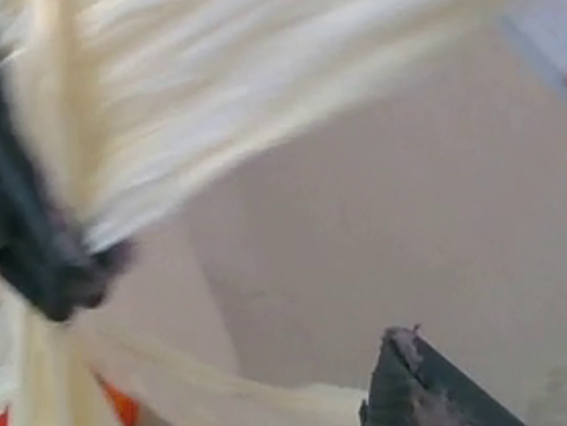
Prompt: farther from camera: point x=295, y=265 or point x=486, y=93?
Response: Point x=486, y=93.

Prompt: What distance separates point x=537, y=244 from the camera?
Response: 54.1 cm.

Prompt: How far back from the lens is point x=340, y=234?
Response: 50.9 cm.

Prompt: Tell me which of point x=37, y=130 and point x=482, y=164 is more distant from the lens.
Response: Point x=482, y=164.

Prompt: Work out how far point x=553, y=91 is from the camera's viewpoint.
Response: 66.4 cm.

